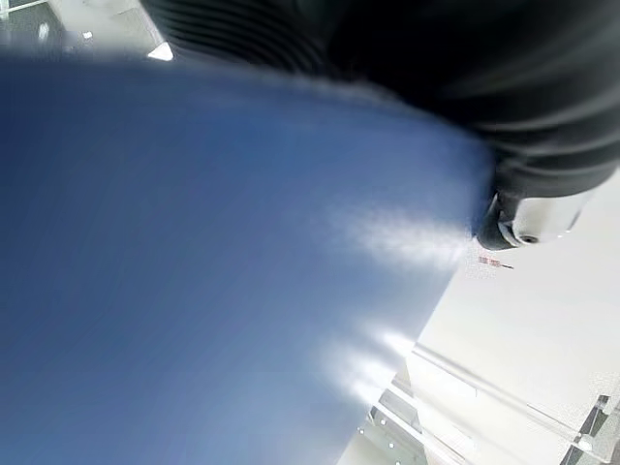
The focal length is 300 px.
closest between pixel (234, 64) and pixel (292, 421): Pixel (234, 64).
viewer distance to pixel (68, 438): 70 millimeters.
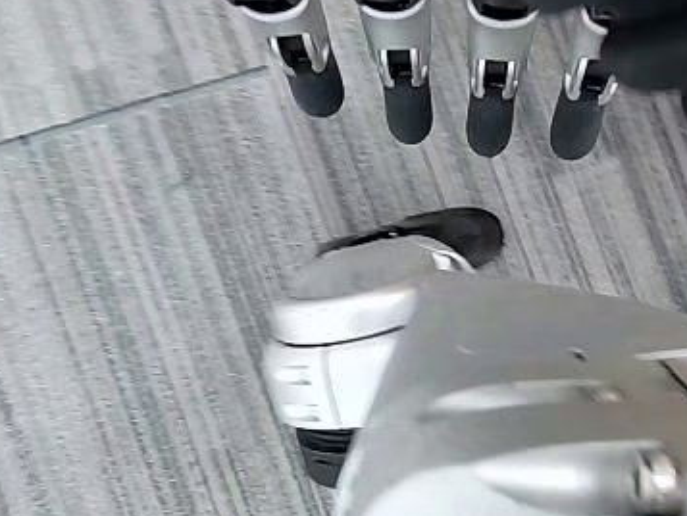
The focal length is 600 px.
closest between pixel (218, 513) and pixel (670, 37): Pixel (670, 37).
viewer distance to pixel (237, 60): 618 millimeters.
